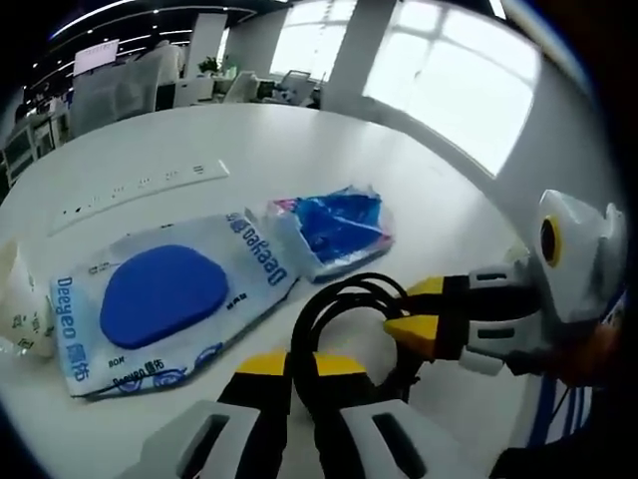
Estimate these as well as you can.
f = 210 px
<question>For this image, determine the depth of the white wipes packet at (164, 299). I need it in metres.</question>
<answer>0.131</answer>
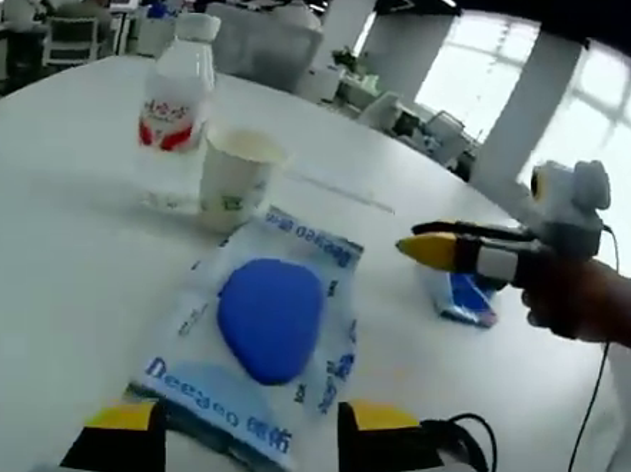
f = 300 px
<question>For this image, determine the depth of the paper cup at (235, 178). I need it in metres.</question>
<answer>0.241</answer>
